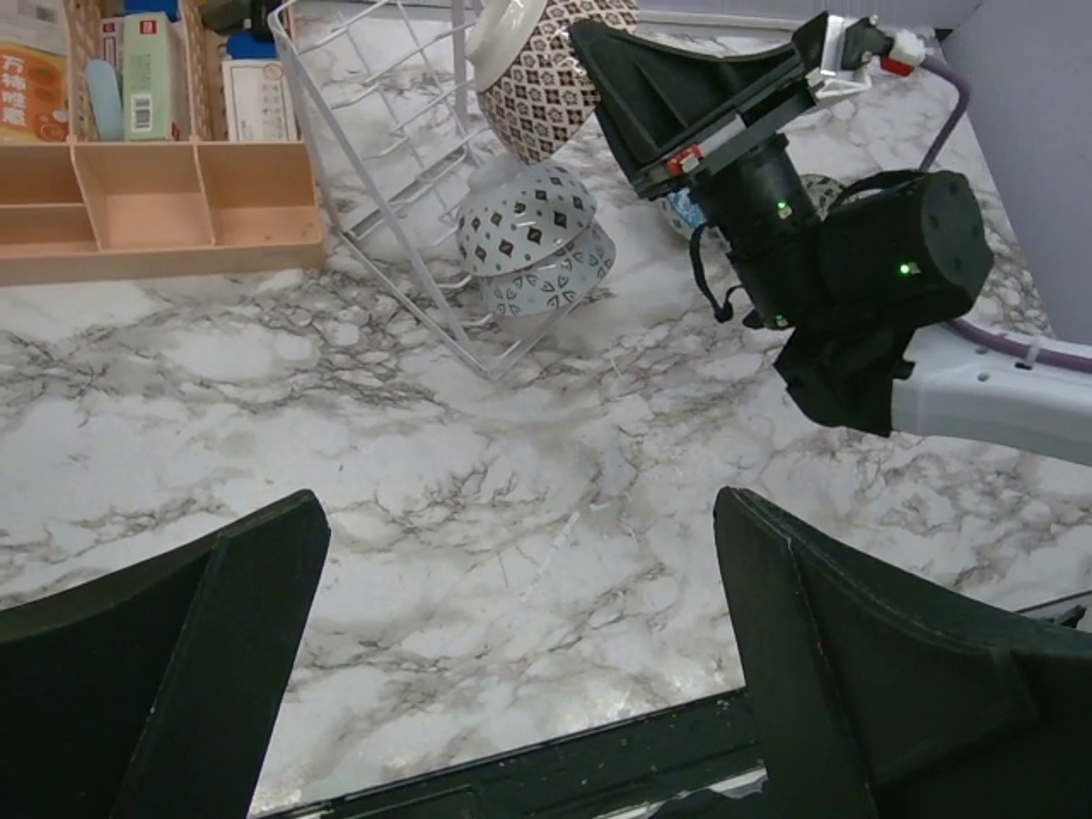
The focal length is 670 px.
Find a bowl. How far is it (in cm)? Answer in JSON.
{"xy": [551, 285], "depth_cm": 50.0}
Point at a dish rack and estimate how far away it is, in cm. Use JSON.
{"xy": [396, 132], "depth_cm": 63.8}
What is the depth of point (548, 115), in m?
0.369
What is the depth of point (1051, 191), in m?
0.809
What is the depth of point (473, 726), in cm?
51.7
